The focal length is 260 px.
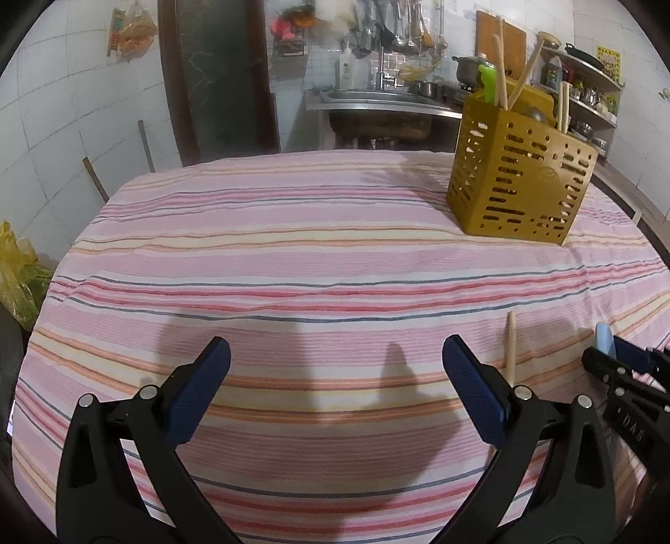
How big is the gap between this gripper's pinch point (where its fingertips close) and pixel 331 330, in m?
0.026

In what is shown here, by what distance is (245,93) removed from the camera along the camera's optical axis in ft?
3.747

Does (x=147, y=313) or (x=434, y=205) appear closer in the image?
(x=147, y=313)

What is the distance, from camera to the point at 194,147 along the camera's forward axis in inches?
51.56

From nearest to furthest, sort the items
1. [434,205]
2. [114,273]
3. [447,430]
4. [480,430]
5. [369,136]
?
1. [480,430]
2. [447,430]
3. [114,273]
4. [434,205]
5. [369,136]

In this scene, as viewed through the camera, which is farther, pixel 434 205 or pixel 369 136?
pixel 369 136

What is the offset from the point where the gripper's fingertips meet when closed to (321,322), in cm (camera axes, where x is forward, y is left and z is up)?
(3.0, 0.8, 0.0)

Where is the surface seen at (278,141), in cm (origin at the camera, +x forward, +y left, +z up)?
(137.8, 33.2, 74.1)

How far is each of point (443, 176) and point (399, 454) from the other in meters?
0.322

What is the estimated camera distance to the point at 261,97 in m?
1.177

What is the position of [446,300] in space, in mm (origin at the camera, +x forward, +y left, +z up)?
(172, -79, -24)

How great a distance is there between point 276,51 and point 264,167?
1078 millimetres

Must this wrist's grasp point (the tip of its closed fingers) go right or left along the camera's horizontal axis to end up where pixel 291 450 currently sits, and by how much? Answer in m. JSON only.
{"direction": "left", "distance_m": 0.022}

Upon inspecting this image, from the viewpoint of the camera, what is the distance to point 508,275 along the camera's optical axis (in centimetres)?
18.6

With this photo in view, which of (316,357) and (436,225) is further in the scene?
(436,225)

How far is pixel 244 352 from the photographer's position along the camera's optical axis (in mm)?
143

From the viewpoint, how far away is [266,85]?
1131 mm

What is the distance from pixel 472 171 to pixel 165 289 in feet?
0.951

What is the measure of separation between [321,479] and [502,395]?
0.091m

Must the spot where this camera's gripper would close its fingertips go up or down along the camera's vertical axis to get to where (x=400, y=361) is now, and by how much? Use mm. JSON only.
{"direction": "down", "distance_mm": 21}

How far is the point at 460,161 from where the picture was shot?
0.235m

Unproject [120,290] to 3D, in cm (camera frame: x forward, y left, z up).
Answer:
(17.0, 18.9, -2.1)

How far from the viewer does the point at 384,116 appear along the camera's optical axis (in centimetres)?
87.2

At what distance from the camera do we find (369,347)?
5.83 inches

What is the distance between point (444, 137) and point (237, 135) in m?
1.136

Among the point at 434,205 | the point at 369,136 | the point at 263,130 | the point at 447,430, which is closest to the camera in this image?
the point at 447,430

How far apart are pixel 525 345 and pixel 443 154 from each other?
1.089 feet
